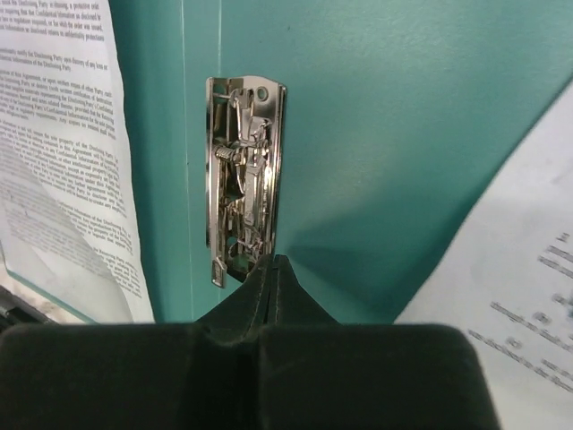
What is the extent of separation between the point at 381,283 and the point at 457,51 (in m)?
0.090

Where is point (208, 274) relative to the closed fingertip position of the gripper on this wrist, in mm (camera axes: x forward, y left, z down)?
(48, 39, 13)

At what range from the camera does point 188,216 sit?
0.189m

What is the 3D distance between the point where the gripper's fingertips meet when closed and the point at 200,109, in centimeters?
7.9

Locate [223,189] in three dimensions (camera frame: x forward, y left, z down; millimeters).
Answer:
(162, 30, -13)

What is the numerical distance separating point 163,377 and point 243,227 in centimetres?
13.5

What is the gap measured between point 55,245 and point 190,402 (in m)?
0.291

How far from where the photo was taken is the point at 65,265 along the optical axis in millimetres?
274

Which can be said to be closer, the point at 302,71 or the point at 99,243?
the point at 302,71

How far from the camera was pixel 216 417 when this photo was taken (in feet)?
0.157

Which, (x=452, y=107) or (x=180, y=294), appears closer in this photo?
(x=452, y=107)

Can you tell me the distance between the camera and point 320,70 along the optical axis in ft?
0.429

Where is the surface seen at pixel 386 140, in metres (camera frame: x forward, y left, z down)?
(0.128, -0.035, -0.028)

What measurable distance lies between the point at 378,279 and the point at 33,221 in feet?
0.893

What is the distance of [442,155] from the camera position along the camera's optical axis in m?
0.120

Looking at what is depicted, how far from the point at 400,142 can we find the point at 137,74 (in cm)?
13.3

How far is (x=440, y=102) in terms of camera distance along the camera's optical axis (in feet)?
0.379

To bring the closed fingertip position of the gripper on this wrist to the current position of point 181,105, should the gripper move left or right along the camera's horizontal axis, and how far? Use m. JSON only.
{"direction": "left", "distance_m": 0.045}

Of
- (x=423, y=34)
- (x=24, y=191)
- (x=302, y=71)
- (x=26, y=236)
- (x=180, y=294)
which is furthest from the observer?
(x=26, y=236)

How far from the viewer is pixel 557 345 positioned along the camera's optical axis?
12.3cm

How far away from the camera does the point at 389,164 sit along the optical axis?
0.130m

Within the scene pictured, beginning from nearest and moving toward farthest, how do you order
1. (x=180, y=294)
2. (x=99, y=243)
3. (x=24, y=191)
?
(x=180, y=294) < (x=99, y=243) < (x=24, y=191)

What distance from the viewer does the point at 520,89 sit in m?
0.104

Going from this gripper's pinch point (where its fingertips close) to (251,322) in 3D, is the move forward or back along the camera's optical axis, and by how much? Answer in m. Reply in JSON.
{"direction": "back", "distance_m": 0.070}

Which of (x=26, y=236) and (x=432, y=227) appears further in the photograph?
(x=26, y=236)

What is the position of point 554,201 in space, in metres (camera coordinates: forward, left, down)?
(0.109, -0.084, -0.005)

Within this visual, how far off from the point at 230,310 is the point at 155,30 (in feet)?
0.455
